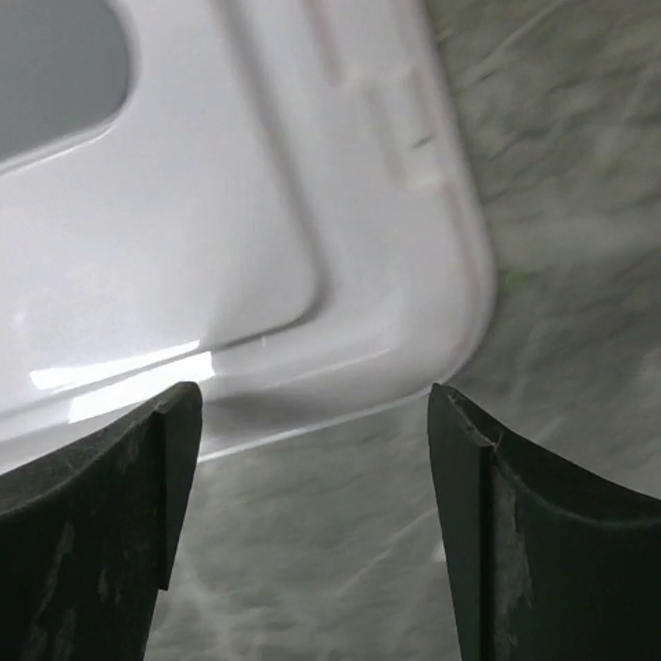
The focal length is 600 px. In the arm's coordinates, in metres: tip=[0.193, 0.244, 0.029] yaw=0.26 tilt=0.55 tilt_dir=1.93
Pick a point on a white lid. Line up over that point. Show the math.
White lid: pixel (230, 244)
Going straight down, the gripper lands at: (322, 368)
Gap right in the picture ≈ -0.024 m
Gap up in the picture ≈ 0.035 m
Picture right, in the arm's axes = (cos(yaw), sin(yaw)) = (cos(0.26), sin(0.26)) = (0.966, 0.257)
Picture up, in the arm's axes = (-sin(yaw), cos(yaw)) = (-0.257, 0.966)
Move = gap right * picture right + gap up * picture up = -0.024 * (0.966, 0.257) + 0.035 * (-0.257, 0.966) = (-0.032, 0.028) m
New position = tip + move = (0.193, 0.244) + (-0.032, 0.028) = (0.161, 0.272) m
Length of the move = sqrt((-0.032)^2 + 0.028^2) = 0.043 m
Lined up before the move (within 0.02 m)? 0.043 >= 0.02, so no
